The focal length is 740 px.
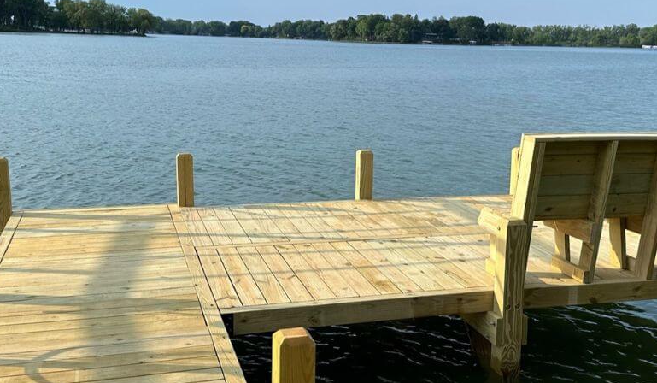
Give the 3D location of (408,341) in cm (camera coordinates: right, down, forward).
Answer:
(89, 167, 825)

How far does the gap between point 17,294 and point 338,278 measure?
9.50 ft

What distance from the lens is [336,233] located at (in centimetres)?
854

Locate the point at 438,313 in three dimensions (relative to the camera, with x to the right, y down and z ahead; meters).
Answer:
(1.00, 1.10, 6.70)

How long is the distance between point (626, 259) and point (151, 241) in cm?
504

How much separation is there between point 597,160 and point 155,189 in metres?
11.6

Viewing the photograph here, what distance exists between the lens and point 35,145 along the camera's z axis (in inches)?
827

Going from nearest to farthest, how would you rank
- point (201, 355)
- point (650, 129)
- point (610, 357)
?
point (201, 355)
point (610, 357)
point (650, 129)

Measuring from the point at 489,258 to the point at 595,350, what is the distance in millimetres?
1981

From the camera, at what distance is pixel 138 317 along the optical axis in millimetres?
5999

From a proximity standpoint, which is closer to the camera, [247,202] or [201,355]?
[201,355]

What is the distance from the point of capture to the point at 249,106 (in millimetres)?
33218

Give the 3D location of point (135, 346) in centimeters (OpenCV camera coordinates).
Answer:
(-144, 116, 547)

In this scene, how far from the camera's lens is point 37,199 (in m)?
14.9

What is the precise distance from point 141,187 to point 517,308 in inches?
454

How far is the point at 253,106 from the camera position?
33252 millimetres

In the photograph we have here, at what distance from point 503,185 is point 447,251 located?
1098cm

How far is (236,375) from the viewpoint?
5075 mm

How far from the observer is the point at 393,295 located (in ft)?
21.5

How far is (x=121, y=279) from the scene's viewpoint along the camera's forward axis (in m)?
6.88

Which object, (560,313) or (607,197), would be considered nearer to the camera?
(607,197)

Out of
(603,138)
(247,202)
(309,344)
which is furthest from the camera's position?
(247,202)
